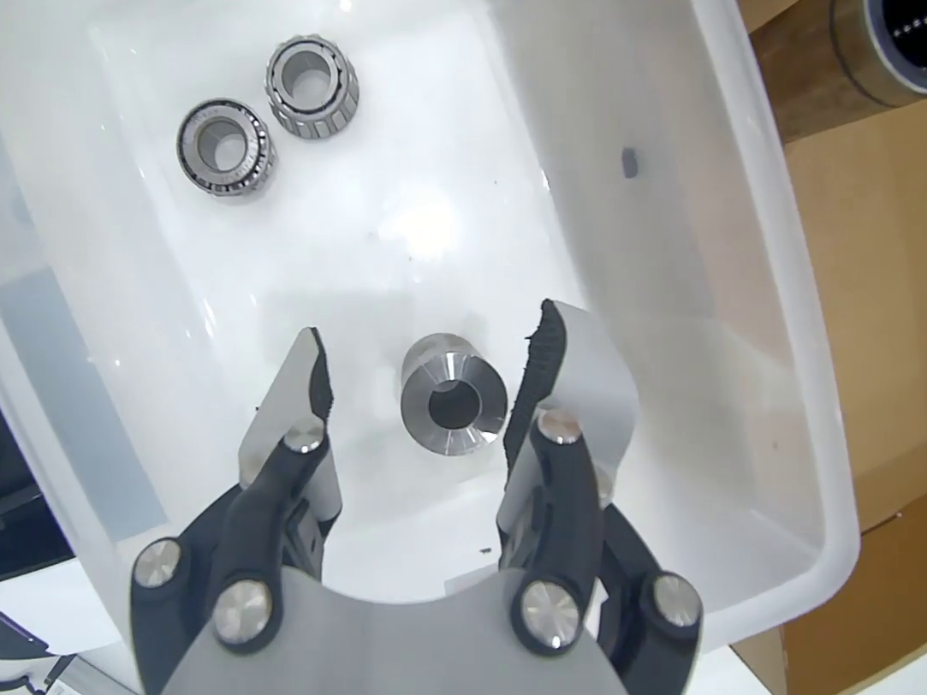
camera depth of the steel bushing at 320,111 (inches):
6
